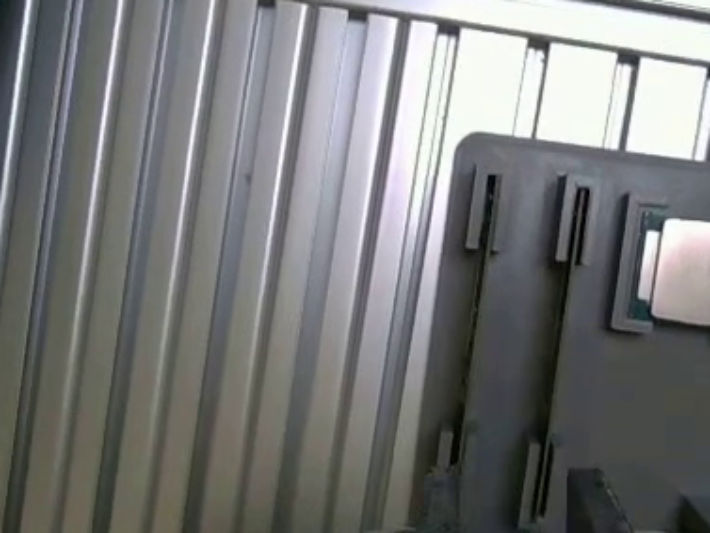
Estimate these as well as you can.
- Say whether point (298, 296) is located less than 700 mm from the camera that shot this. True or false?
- true
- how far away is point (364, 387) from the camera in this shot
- 327 mm
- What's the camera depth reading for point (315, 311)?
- 332 mm
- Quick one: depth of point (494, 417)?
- 313 mm
